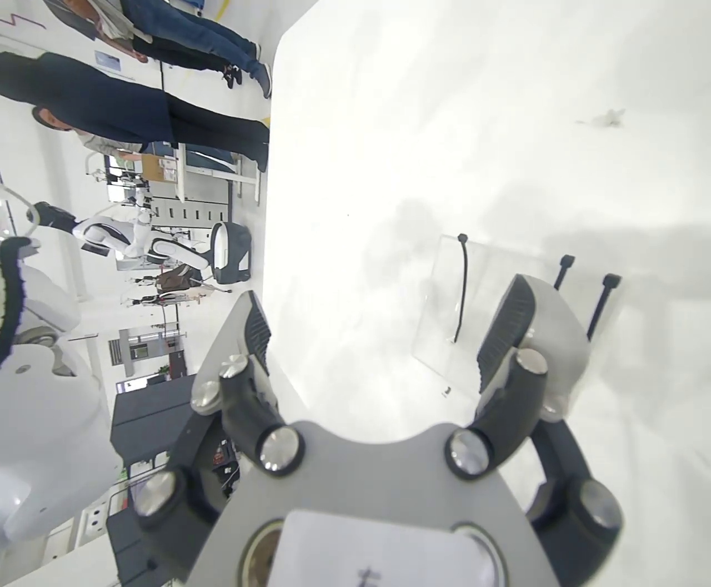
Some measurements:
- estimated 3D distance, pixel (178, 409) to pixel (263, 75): 462 centimeters
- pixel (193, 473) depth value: 6 centimeters
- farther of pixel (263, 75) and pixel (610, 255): pixel (263, 75)
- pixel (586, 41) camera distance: 13 centimeters
